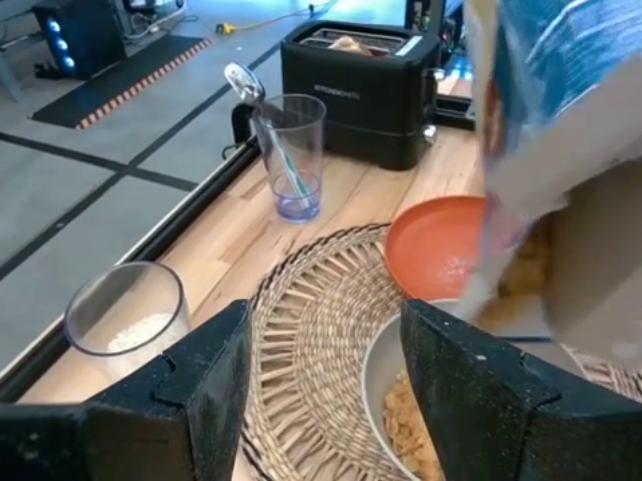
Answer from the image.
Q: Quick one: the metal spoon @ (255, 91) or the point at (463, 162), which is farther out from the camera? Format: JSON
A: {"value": "point at (463, 162)"}
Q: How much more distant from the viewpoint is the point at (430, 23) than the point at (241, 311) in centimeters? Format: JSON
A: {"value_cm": 196.1}
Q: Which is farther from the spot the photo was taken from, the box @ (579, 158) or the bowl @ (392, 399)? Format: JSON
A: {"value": "bowl"}
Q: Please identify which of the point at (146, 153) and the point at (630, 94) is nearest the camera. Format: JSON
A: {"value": "point at (630, 94)"}
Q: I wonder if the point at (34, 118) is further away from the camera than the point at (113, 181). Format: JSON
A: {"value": true}
